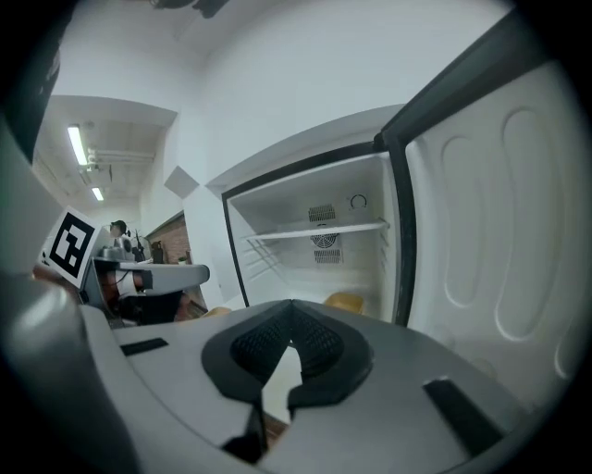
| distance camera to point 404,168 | 12.1 cm |
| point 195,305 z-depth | 212.2 cm |
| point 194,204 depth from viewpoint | 92.7 cm |
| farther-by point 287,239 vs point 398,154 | 40.6 cm |
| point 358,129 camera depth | 46.7 cm |
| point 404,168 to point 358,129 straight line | 51.9 cm |
